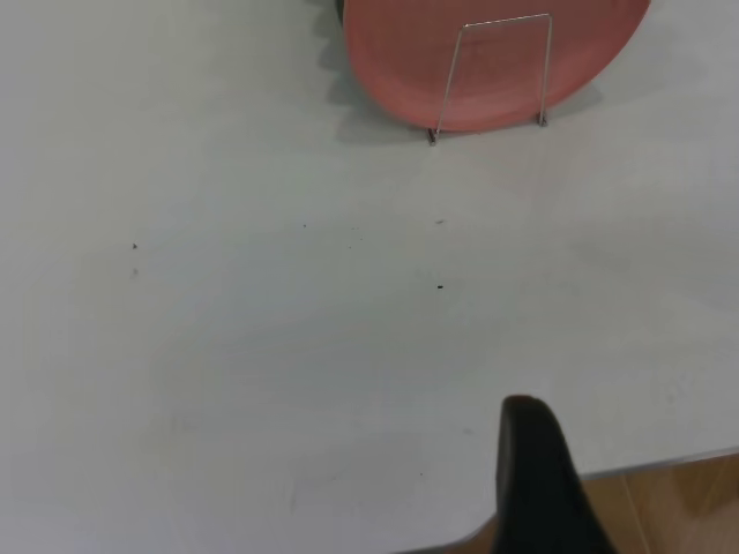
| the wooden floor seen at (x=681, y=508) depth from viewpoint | 40.6 cm |
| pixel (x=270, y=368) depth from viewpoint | 44.6 cm |
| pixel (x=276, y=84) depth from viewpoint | 55.4 cm |
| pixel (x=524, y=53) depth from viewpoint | 47.7 cm |
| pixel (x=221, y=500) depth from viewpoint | 41.1 cm |
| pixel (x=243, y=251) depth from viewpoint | 48.7 cm |
